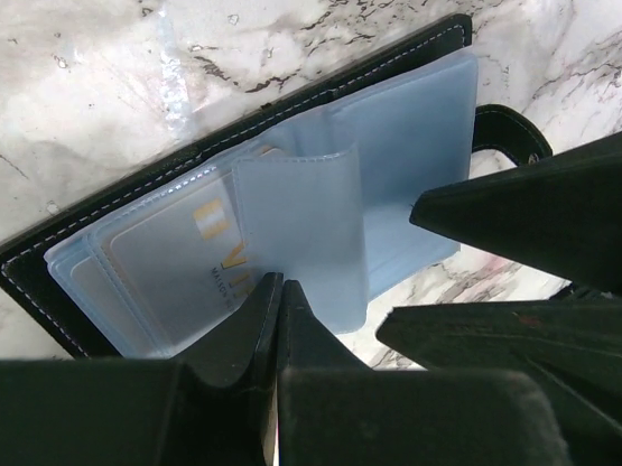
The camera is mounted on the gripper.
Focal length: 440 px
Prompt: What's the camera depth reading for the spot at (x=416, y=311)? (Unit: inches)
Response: Relative to the camera, the spot at (x=416, y=311) sits at a depth of 4.7 inches.

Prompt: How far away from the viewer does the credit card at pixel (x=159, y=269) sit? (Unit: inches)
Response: Measured from the camera, the credit card at pixel (x=159, y=269) is 4.7 inches away.

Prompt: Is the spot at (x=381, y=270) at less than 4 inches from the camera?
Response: No

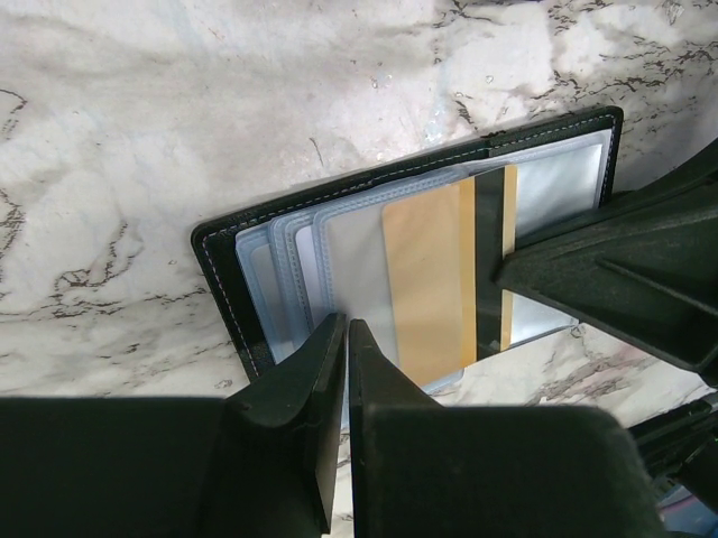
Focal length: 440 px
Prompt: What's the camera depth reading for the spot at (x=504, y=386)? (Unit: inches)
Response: Relative to the camera, the spot at (x=504, y=386) sits at a depth of 9.4 inches.

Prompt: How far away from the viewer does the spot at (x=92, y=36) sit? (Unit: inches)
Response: Measured from the camera, the spot at (x=92, y=36) is 3.9 inches away.

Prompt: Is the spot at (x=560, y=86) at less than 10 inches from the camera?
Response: Yes

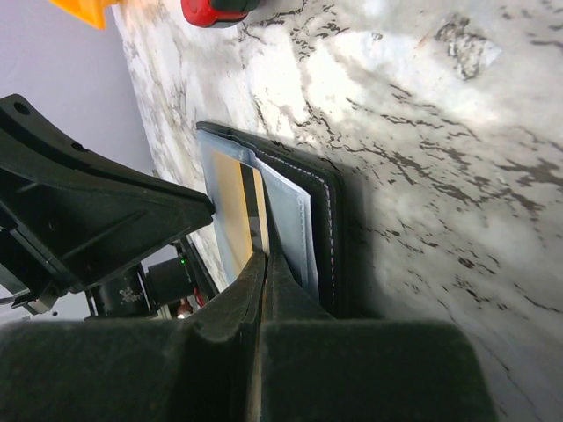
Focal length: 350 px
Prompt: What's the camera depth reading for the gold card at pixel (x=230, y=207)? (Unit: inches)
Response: Relative to the camera, the gold card at pixel (x=230, y=207) sits at a depth of 7.3 inches.

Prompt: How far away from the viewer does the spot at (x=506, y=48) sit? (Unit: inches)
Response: Measured from the camera, the spot at (x=506, y=48) is 2.0 inches away.

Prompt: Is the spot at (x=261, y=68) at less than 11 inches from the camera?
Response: Yes

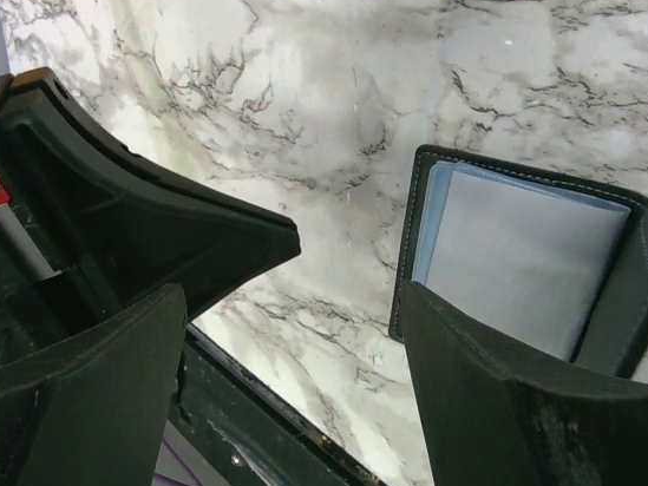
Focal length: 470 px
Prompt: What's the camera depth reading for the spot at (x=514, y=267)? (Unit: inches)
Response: Relative to the camera, the spot at (x=514, y=267) sits at a depth of 7.1 inches.

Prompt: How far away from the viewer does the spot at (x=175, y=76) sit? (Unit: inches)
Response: Measured from the camera, the spot at (x=175, y=76) is 12.2 inches away.

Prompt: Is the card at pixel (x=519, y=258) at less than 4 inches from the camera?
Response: No

